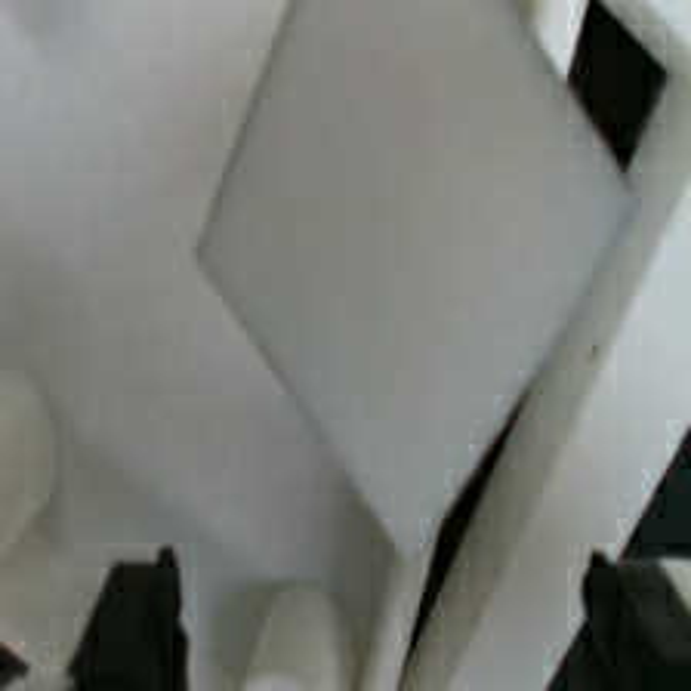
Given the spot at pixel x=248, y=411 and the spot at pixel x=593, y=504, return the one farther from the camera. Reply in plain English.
I think the spot at pixel x=248, y=411.

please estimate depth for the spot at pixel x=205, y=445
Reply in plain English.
Somewhere near 16.4 cm.

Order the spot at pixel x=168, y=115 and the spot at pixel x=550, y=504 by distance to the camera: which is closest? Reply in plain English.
I'd say the spot at pixel x=550, y=504.

